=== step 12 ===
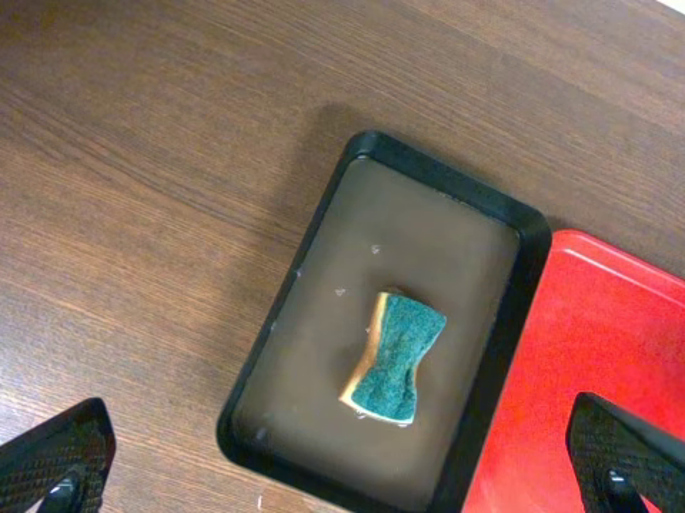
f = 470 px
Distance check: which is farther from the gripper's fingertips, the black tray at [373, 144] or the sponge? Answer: the black tray
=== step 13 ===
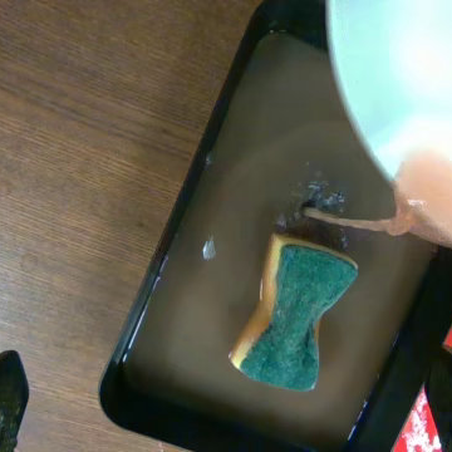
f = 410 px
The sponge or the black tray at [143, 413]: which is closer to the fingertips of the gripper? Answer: the sponge
